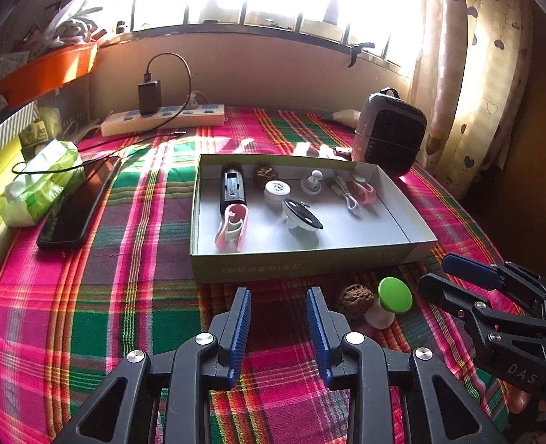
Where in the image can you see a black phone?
[77,204]

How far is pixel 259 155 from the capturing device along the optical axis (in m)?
0.26

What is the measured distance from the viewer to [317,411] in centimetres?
11.1

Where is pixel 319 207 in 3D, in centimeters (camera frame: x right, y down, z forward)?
(5.3, -1.7, 26.2)

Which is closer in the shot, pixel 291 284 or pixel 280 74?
pixel 291 284

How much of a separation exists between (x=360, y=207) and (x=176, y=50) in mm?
536

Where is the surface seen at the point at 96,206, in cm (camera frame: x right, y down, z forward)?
(-20.3, -2.1, 21.1)

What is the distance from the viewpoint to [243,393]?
11.7 cm

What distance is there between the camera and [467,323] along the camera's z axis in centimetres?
8.8

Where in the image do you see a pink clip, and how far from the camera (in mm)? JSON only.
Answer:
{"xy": [233, 226], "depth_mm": 201}

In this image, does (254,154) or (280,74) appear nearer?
(254,154)

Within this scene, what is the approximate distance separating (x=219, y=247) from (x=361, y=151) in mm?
268

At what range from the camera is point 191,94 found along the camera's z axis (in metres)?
0.40

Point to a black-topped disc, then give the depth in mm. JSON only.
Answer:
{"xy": [302, 216], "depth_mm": 212}

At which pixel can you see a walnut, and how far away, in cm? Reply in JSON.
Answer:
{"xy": [355, 300], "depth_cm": 15.3}

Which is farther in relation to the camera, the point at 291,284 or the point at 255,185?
the point at 255,185

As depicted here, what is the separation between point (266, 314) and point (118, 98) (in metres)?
0.61

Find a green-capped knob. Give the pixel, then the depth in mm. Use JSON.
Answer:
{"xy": [395, 294], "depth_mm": 154}

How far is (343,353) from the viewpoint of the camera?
71mm

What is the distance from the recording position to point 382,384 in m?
0.05

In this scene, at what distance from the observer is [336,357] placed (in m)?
0.07

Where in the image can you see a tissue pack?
[38,184]

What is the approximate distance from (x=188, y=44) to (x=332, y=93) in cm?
40.1
